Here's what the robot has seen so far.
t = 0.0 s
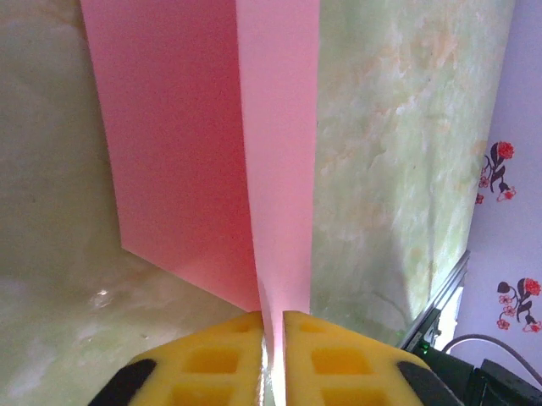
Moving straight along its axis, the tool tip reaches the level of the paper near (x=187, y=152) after 0.5 centimeters.
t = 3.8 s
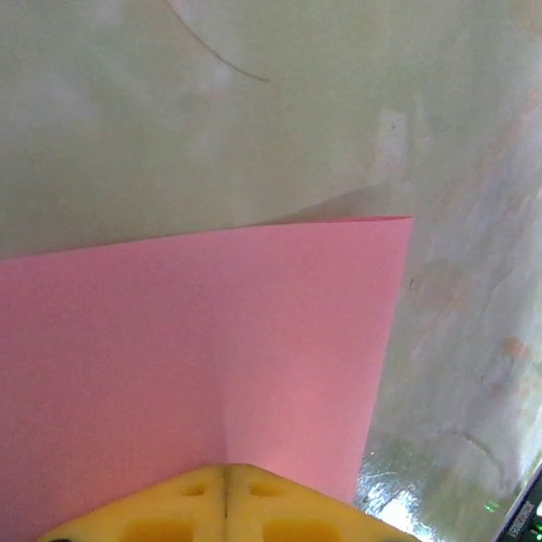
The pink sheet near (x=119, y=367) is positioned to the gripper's left.
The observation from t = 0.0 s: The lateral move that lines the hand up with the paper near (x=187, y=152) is 2.1 centimeters to the left.
